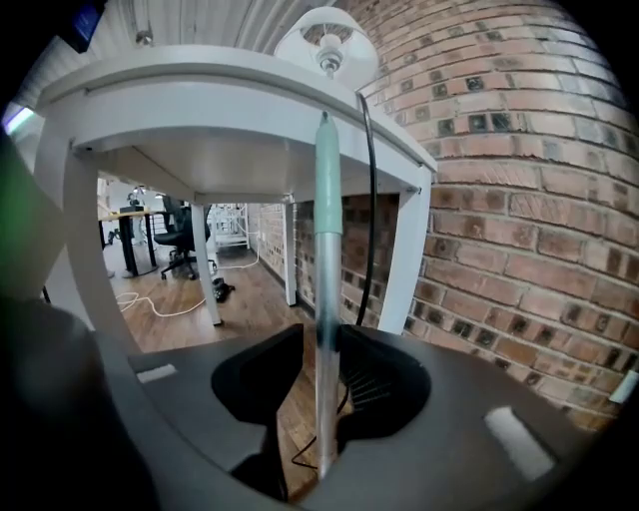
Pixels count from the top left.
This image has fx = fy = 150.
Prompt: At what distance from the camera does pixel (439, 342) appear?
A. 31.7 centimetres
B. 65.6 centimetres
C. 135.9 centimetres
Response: A

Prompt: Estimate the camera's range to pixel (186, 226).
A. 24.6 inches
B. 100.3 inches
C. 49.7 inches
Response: C

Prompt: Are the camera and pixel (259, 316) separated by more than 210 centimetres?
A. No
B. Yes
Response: A

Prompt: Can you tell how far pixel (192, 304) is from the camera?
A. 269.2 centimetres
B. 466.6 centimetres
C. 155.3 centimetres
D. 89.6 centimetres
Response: D

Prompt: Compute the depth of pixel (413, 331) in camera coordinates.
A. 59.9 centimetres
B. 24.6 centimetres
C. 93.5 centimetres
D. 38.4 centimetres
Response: D

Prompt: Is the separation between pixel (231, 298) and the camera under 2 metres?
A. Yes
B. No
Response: A

